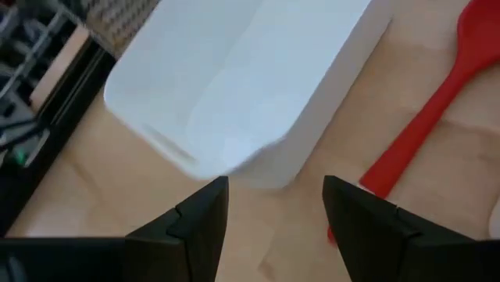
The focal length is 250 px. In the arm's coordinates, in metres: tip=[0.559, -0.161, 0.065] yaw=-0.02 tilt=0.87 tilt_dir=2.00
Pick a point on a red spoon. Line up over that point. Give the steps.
Red spoon: pixel (478, 54)
Going straight down, the gripper lands at: (308, 204)
Offset right in the image ≈ 0.104 m
Offset up in the image ≈ 0.078 m
Image right, in the arm's axes = (cos(yaw), sin(yaw)) = (cos(-0.02), sin(-0.02)) = (1.000, -0.020)
Image up, in the arm's axes = (-sin(yaw), cos(yaw)) = (0.020, 1.000)
Move = offset right * image right + offset up * image up = 0.104 * (1.000, -0.020) + 0.078 * (0.020, 1.000) = (0.106, 0.076) m
Target = tip + move = (0.559, -0.161) + (0.106, 0.076) = (0.665, -0.085) m
Length of the move = sqrt(0.106^2 + 0.076^2) = 0.130 m
Lined up to begin with (within 0.02 m)? 0.130 >= 0.02, so no
